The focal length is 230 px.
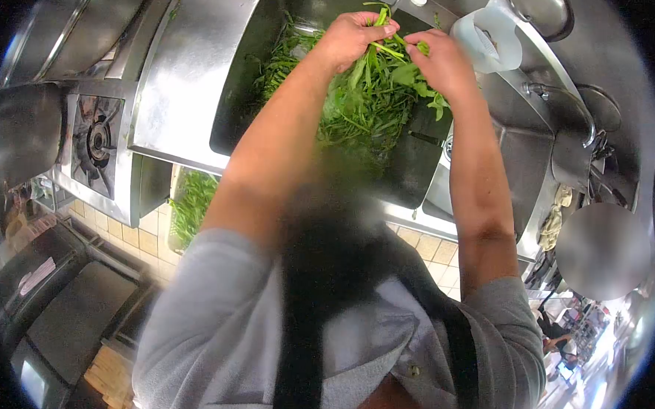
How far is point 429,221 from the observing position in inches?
20.70

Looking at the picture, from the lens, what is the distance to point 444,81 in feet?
0.81

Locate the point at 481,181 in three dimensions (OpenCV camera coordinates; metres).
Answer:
(0.208, -0.031, 0.255)

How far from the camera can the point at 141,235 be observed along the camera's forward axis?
1274mm

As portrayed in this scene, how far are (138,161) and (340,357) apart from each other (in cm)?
65.0

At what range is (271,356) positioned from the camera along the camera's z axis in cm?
12.9

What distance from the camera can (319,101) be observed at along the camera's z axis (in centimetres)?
27.0

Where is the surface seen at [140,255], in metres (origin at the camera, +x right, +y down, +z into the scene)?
(-1.517, 0.414, 1.354)

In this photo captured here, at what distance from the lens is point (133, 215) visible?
0.49 m

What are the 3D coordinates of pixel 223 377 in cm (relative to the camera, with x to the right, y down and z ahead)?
(-6.8, 11.5, 10.7)

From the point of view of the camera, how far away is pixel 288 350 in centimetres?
14.5

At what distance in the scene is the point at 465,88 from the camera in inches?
9.30

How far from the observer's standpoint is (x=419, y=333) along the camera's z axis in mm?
168
